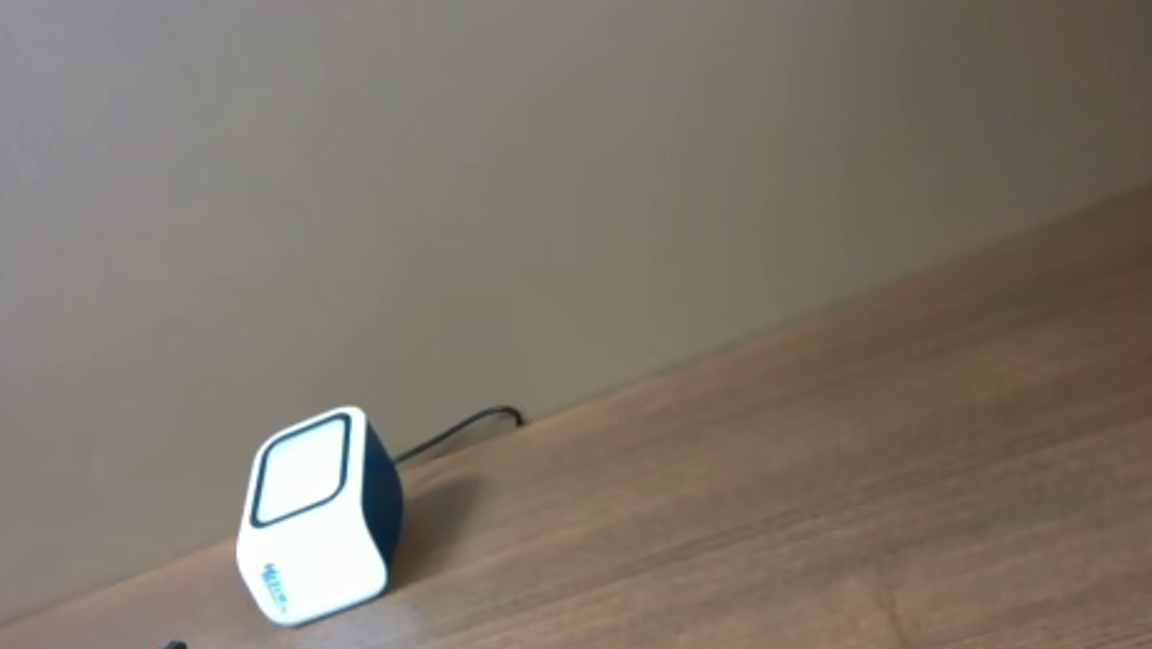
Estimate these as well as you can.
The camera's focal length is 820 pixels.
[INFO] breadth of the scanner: 10.9 cm.
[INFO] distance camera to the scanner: 49.4 cm.
